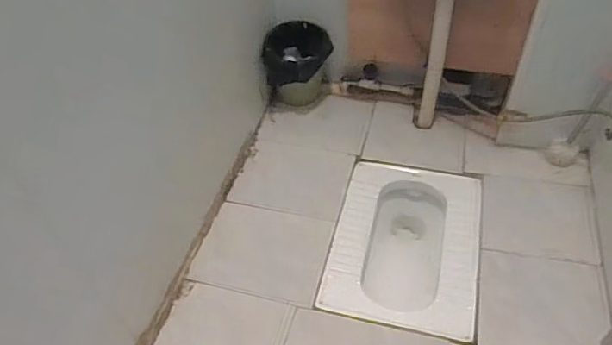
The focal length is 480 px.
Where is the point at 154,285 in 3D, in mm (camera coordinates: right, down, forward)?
(-394, 293, 1257)

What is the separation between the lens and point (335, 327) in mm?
1247

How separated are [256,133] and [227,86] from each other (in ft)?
0.971

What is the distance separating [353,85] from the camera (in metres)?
1.905

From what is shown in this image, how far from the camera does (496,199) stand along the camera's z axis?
1.540 metres

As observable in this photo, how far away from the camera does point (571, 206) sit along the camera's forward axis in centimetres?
150.5

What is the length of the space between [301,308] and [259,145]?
26.83 inches

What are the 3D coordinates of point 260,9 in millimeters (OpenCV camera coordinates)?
(-157, -563, 1673)

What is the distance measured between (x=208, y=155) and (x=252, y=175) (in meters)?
0.223

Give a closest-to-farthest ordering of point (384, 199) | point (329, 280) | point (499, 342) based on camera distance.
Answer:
1. point (499, 342)
2. point (329, 280)
3. point (384, 199)

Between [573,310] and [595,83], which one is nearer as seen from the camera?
[573,310]

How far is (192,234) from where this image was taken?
4.672ft

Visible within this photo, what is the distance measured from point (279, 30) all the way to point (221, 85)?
388 mm

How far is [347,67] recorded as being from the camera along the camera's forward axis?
1.887 metres

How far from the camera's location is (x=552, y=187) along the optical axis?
5.130 ft

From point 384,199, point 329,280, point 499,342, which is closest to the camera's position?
point 499,342

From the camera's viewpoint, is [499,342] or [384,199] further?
[384,199]

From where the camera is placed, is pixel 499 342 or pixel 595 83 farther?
pixel 595 83

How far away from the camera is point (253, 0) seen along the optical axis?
1.614 metres

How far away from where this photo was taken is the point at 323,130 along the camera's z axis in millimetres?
1814

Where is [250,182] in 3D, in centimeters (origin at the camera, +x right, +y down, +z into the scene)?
(-18.8, 3.3, 163.2)

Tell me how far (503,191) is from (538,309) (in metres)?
0.416

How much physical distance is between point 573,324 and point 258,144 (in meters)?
1.126
